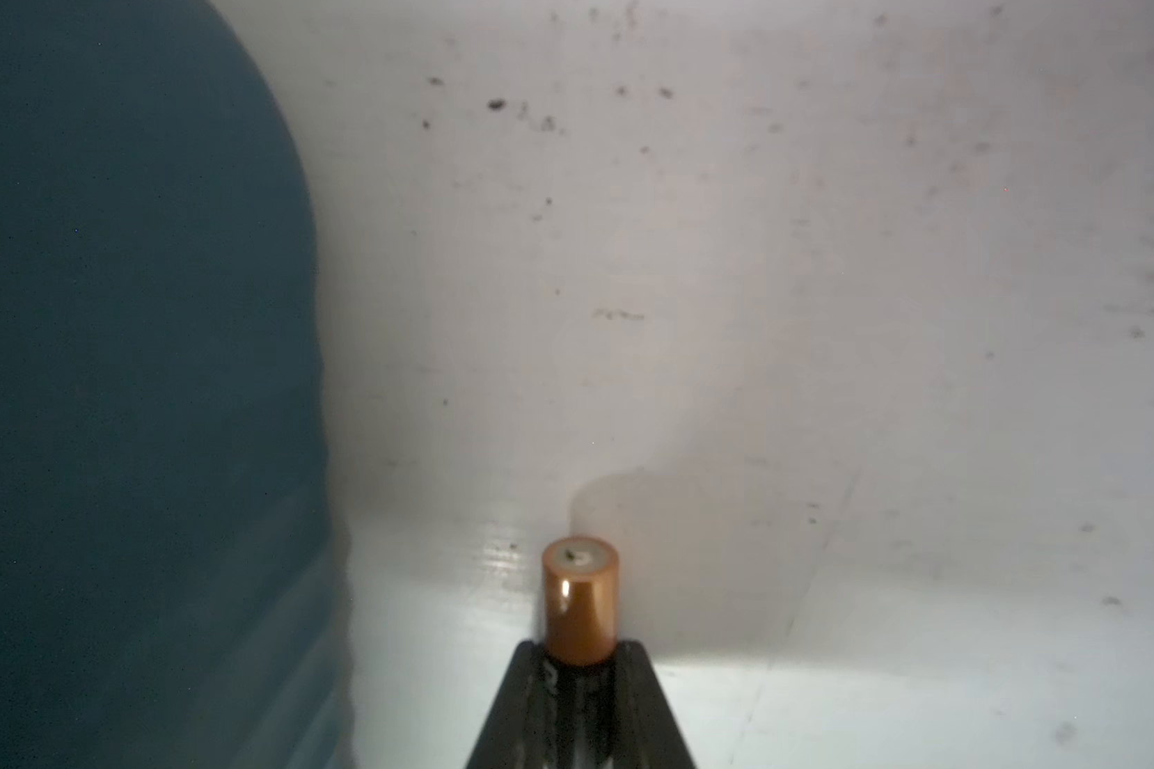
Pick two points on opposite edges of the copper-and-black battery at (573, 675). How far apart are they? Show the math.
Physical span ≈ 1.3 cm
Endpoints: (543, 675), (614, 675)
Span in the image = 614 - 543 = 71 px
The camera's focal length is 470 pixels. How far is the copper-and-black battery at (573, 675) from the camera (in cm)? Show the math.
Depth = focal length × physical span / span in the image = 470 × 1.3 / 71 = 8.6 cm
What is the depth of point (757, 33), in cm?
6.5
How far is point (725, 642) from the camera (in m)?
0.095
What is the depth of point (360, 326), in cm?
8.3
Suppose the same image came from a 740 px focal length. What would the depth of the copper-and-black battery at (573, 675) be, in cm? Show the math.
Depth = focal length × physical span / span in the image = 740 × 1.3 / 71 = 13.5 cm
